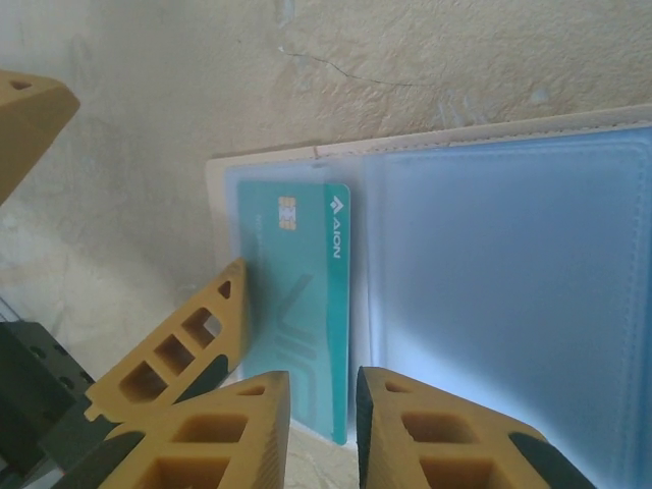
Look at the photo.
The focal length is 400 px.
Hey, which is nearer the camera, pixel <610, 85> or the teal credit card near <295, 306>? Pixel <610, 85>
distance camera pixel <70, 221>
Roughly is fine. About 28 cm
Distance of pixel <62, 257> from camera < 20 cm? No
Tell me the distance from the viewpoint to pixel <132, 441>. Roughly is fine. About 6 cm
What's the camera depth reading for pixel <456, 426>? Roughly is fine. About 7 cm
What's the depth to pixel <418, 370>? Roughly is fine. About 12 cm
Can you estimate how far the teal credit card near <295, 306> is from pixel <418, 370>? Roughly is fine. About 5 cm
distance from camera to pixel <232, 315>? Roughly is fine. About 13 cm
